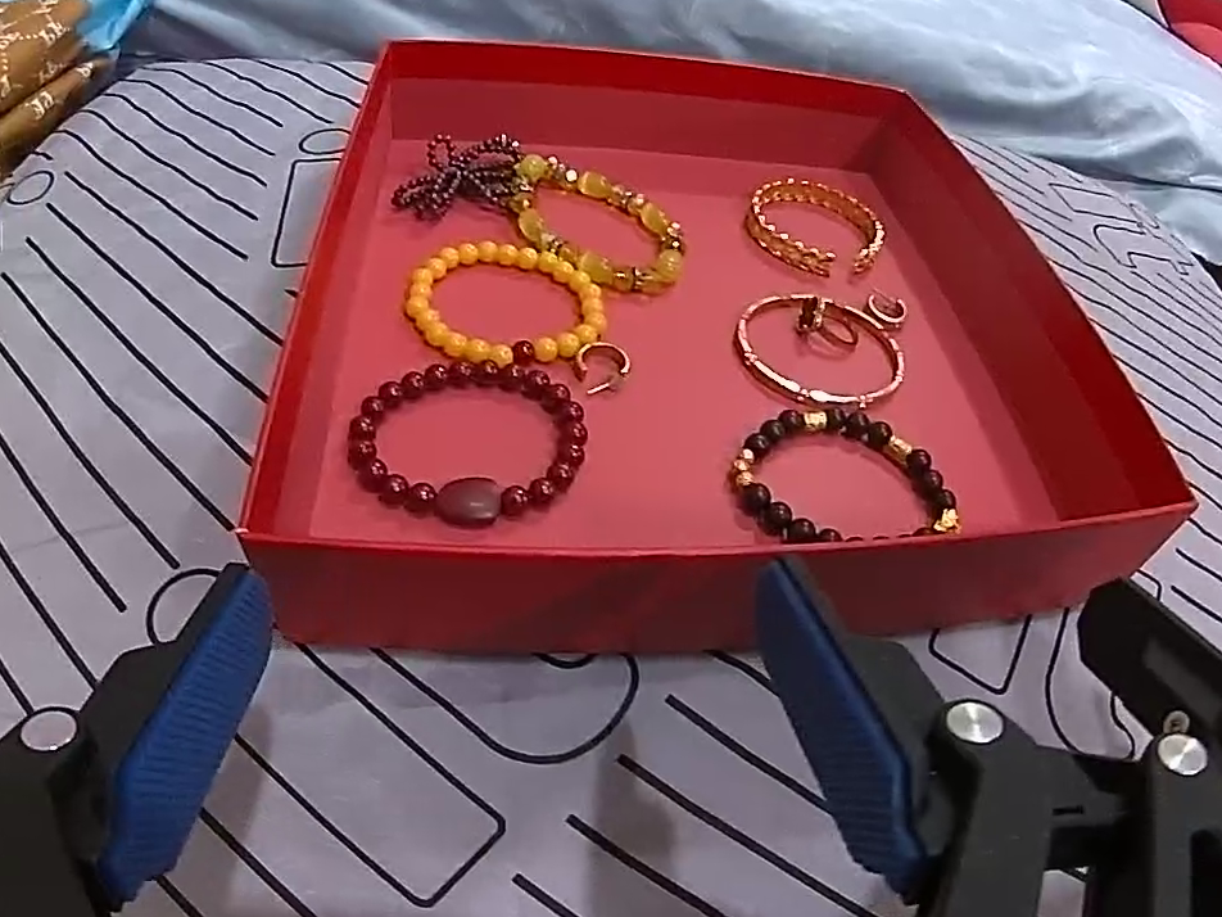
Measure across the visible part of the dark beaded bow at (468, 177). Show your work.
Actual span ≈ 4.4 cm
Opposite edges: (409, 179), (516, 176)
Span in the image = √((516 - 409)² + (179 - 176)²) = 107 px
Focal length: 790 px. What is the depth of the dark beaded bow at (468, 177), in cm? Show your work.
Distance from the camera = focal length × actual span / span in the image = 790 × 4.4 / 107 = 32.5 cm
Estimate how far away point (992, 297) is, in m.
0.257
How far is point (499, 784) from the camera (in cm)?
15.7
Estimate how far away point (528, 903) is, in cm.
13.7
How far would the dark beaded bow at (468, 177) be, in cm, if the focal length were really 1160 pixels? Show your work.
Distance from the camera = focal length × actual span / span in the image = 1160 × 4.4 / 107 = 47.7 cm
